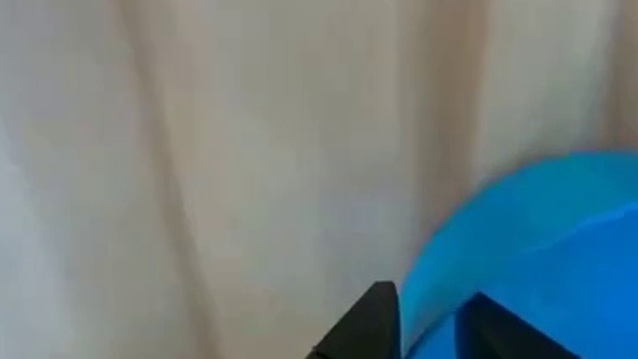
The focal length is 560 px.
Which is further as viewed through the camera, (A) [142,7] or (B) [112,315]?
(B) [112,315]

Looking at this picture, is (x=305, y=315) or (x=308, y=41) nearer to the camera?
(x=308, y=41)

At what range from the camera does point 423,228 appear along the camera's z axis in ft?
0.479

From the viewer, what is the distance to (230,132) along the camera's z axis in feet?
0.434

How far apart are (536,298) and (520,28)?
0.069m

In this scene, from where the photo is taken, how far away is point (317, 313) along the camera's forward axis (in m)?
0.155

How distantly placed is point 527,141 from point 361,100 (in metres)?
0.044

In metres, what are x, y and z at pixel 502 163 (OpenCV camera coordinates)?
(0.047, -0.004, 0.139)

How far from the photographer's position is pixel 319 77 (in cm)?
12.8

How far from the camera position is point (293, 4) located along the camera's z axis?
0.121 m

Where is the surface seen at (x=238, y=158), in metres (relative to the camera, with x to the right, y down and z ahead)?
(-0.019, -0.005, 0.135)

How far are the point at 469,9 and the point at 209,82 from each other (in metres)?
0.060

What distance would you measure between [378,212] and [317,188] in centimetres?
1.7

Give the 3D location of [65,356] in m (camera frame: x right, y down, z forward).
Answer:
(-0.068, 0.048, 0.155)

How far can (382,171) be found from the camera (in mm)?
138

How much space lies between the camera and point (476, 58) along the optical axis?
0.422 feet

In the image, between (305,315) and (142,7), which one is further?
(305,315)

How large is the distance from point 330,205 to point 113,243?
0.054 metres

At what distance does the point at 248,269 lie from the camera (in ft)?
0.483

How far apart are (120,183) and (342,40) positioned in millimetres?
61

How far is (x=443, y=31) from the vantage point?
12.5 centimetres
